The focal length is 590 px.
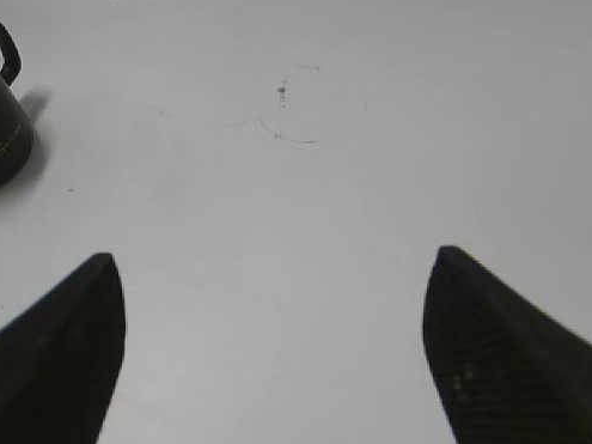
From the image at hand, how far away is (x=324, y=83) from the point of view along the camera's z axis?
46.6 centimetres

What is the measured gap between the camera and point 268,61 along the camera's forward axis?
0.481 meters

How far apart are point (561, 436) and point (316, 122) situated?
1.249 feet

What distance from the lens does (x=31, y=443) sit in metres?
0.079

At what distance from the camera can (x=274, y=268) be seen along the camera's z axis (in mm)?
371

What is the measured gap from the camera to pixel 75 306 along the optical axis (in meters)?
0.095

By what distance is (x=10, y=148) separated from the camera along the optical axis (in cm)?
39.2

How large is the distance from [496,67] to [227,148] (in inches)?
9.07

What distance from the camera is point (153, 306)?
0.357 metres

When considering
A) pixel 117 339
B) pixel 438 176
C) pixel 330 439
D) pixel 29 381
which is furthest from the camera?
pixel 438 176

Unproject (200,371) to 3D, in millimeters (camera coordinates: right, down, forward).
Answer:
(-54, 83, 335)

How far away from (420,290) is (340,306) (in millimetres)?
50

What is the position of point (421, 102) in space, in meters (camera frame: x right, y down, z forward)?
(0.098, -0.093, 0.453)

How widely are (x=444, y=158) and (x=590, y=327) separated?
0.142m

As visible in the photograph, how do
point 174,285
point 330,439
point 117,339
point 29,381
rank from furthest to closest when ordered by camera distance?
point 174,285 > point 330,439 > point 117,339 > point 29,381

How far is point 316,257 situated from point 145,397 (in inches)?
5.07

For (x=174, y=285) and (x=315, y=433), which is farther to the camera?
(x=174, y=285)

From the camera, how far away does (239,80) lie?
0.468 metres

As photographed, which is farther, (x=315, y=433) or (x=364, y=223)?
(x=364, y=223)

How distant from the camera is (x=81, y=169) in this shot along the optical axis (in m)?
0.416

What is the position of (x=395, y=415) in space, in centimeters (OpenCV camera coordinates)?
(5.2, 10.2, 32.3)

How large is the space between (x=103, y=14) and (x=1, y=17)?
0.300 ft

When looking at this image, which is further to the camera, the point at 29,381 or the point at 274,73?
the point at 274,73
